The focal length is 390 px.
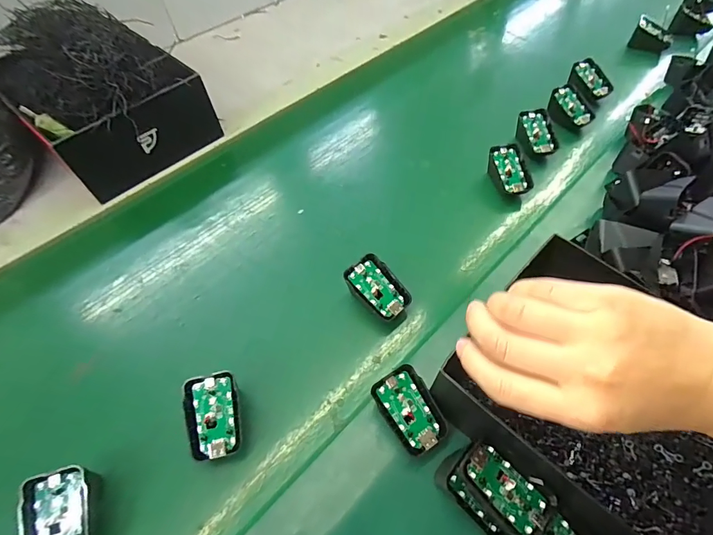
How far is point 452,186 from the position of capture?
2.313ft

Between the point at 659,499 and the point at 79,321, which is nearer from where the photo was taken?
the point at 659,499

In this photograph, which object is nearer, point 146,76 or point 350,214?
point 146,76

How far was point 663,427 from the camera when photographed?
0.181 meters

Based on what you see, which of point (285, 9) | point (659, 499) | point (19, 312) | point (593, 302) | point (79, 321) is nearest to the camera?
point (593, 302)

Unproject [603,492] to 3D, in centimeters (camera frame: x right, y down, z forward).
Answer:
(19.2, 17.4, 28.3)

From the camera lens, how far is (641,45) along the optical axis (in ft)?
2.149

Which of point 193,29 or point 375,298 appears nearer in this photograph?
point 375,298

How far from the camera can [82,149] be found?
44.2 cm

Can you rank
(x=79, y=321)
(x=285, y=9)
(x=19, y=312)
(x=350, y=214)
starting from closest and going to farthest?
(x=19, y=312), (x=79, y=321), (x=350, y=214), (x=285, y=9)

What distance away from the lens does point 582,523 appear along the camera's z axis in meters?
0.277

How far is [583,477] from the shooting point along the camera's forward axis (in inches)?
11.40

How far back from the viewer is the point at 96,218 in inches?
19.04

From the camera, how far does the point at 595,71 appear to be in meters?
0.587

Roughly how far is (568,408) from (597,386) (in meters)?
0.017

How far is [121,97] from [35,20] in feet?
0.418

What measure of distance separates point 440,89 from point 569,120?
22.8cm

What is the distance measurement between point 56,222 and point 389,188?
0.455 meters

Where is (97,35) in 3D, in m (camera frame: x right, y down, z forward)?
(-0.269, -0.243, 0.446)

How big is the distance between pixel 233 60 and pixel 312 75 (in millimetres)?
139

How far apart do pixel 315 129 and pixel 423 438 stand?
18.26 inches

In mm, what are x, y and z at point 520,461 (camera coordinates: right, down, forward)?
(126, 147, 284)

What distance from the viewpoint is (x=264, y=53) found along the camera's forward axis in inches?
26.75
